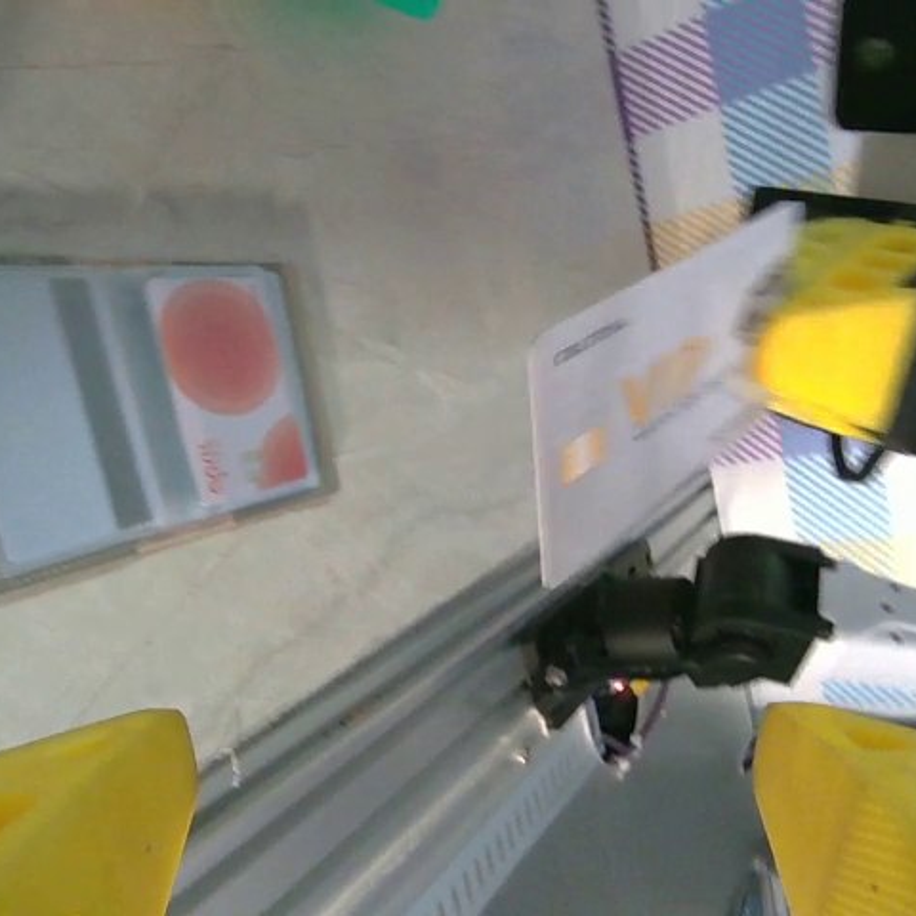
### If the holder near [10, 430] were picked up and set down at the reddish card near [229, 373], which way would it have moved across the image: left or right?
Right

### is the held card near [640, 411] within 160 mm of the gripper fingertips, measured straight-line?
Yes

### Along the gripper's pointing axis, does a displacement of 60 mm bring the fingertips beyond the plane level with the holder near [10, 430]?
No

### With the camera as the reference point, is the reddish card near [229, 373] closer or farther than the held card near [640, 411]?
Farther

